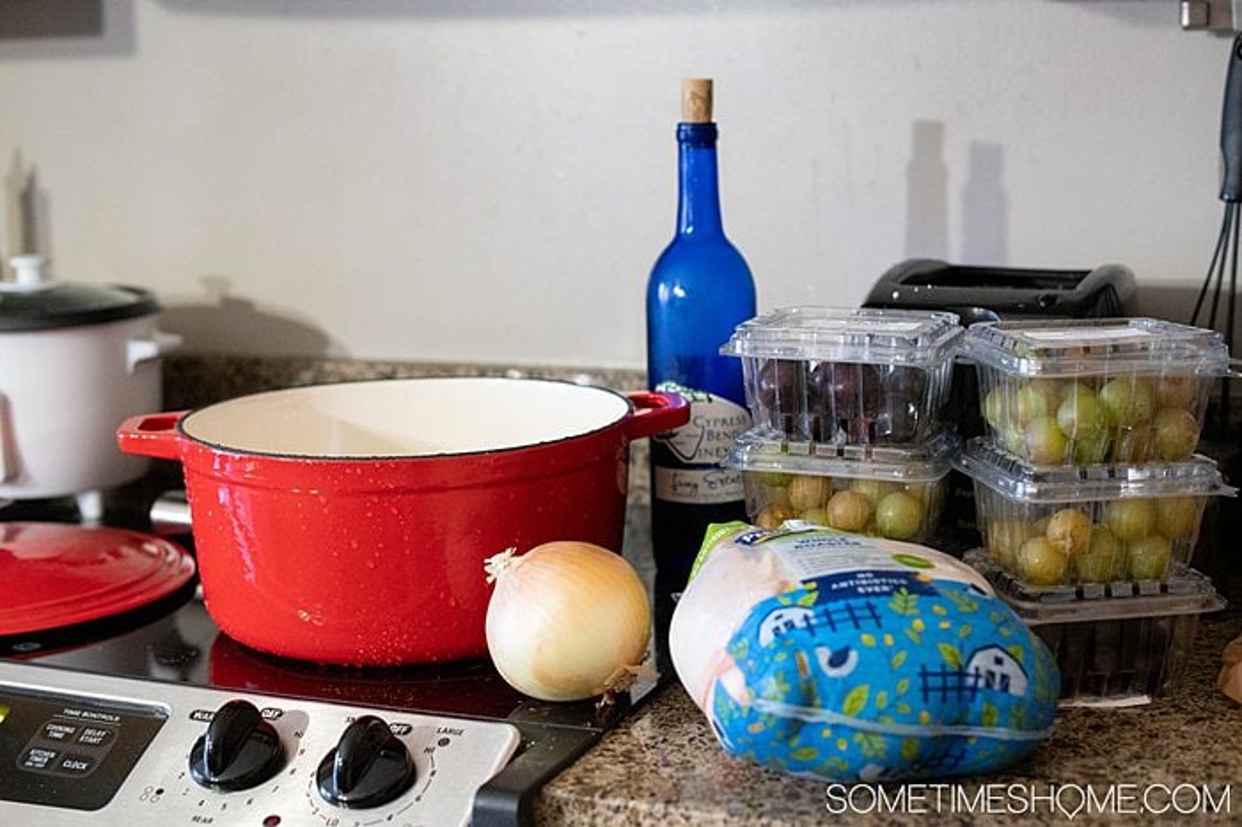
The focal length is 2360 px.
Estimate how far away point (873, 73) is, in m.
1.623
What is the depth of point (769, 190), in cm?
166.9
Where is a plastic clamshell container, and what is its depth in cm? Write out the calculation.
Pixel: (1086, 515)
Edges: (976, 511), (1232, 494)
Span in pixels = sqrt((1232 - 976)^2 + (511 - 494)^2) = 257 px
Real span ≈ 13.7 cm
Depth = focal length * real span / span in pixels = 2360 * 13.7 / 257 = 125.8 cm
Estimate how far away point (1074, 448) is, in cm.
125.2
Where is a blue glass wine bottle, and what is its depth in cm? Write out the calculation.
Pixel: (694, 357)
Edges: (662, 634), (705, 80)
Span in pixels = sqrt((705 - 662)^2 + (634 - 80)^2) = 556 px
Real span ≈ 35.7 cm
Depth = focal length * real span / span in pixels = 2360 * 35.7 / 556 = 151.5 cm
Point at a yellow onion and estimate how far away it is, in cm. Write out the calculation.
Pixel: (566, 620)
Edges: (488, 579), (644, 655)
Span in pixels = sqrt((644 - 488)^2 + (655 - 579)^2) = 174 px
Real span ≈ 9.3 cm
Depth = focal length * real span / span in pixels = 2360 * 9.3 / 174 = 126.1 cm
